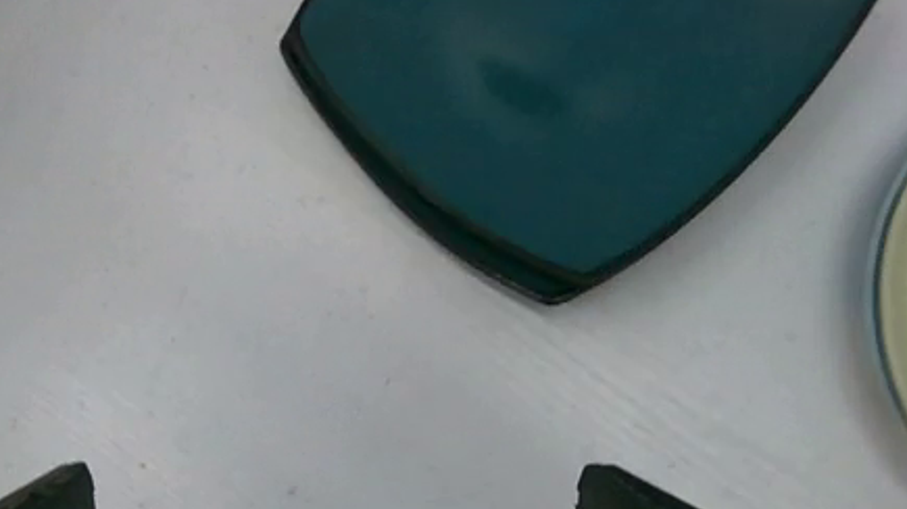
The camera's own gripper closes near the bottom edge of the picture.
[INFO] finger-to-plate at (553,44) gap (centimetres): 24.2
